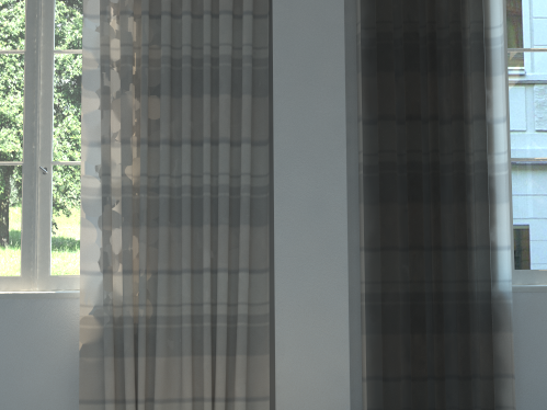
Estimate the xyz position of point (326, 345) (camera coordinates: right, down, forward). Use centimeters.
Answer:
(27, 71, 489)

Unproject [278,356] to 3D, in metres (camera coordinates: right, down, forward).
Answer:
(0.03, 0.76, 4.89)

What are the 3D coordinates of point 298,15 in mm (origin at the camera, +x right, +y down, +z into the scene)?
(133, -985, 5063)

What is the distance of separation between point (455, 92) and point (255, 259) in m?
1.35

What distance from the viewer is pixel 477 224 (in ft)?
16.2

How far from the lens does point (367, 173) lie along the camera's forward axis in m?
5.08

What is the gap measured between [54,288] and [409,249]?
1.87 m

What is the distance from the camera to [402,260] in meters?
5.04

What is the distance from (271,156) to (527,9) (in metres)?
1.64

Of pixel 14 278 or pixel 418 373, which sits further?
pixel 14 278

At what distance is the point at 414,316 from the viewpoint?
488 cm

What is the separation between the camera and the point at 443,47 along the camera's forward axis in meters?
5.14

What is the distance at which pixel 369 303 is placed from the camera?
501 cm

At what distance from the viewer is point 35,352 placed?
504cm

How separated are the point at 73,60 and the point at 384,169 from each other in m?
1.77

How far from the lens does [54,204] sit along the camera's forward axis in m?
5.22

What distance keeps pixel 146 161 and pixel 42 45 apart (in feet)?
2.99

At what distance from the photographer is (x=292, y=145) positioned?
4998 mm

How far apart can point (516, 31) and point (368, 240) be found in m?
1.43
